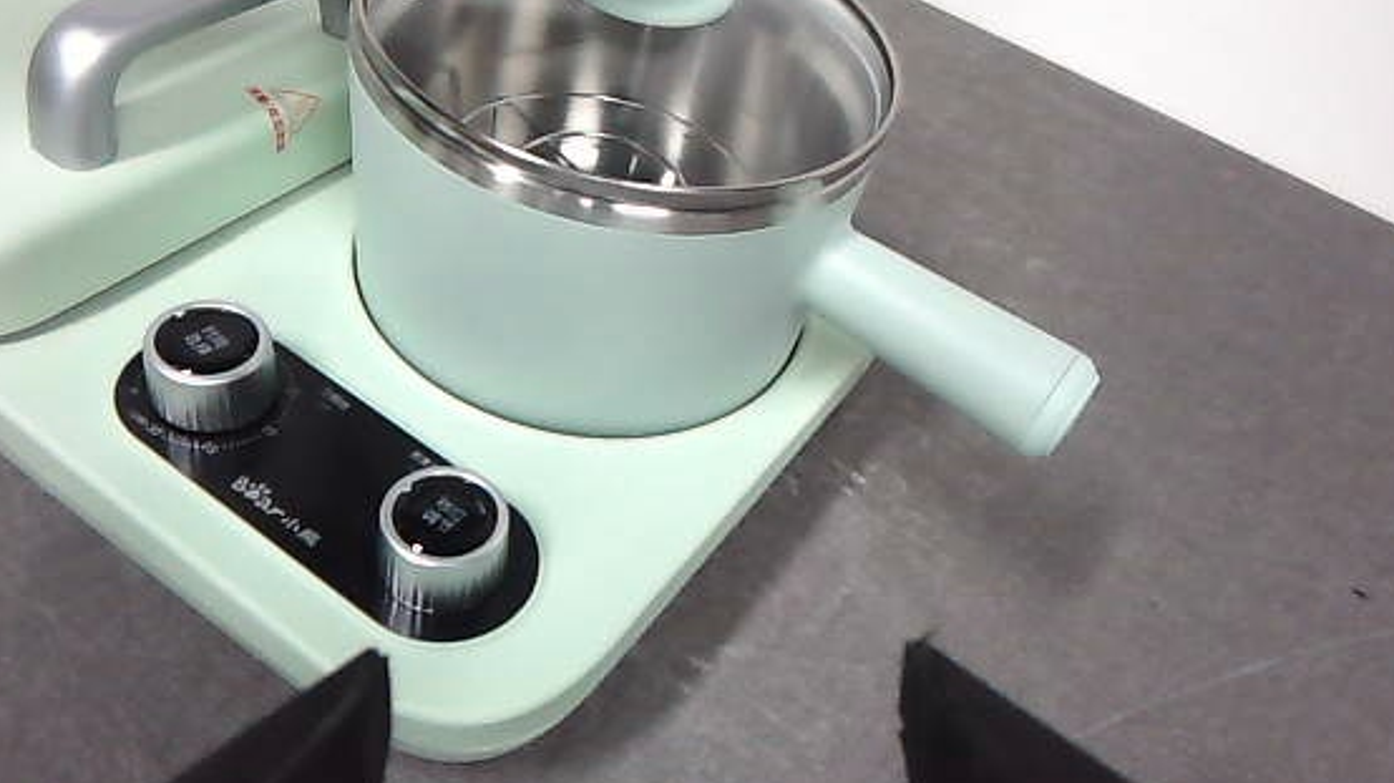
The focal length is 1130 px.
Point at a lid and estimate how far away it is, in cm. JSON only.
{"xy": [615, 56], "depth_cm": 31.8}
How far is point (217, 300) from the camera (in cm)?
32.3
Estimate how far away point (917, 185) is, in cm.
57.6
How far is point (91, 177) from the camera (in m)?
0.33
